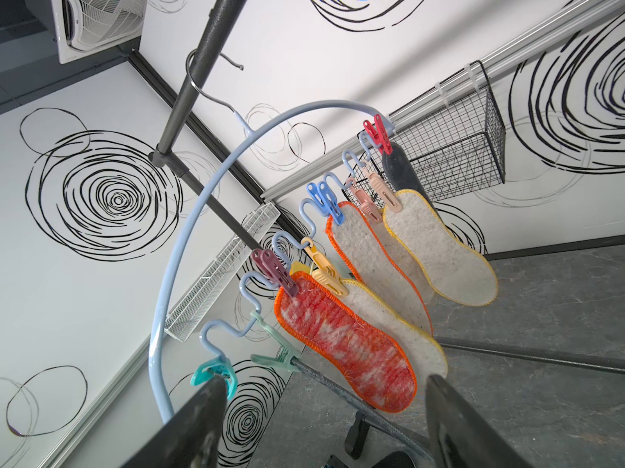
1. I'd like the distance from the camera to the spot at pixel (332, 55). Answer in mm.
533 mm
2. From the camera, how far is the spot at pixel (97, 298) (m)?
0.652 m
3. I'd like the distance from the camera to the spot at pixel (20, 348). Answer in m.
0.568 m
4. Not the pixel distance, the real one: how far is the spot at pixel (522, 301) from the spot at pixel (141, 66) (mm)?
1122 mm
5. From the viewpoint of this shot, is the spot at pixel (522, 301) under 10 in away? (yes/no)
No
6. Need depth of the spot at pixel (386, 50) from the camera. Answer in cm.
48.2 cm
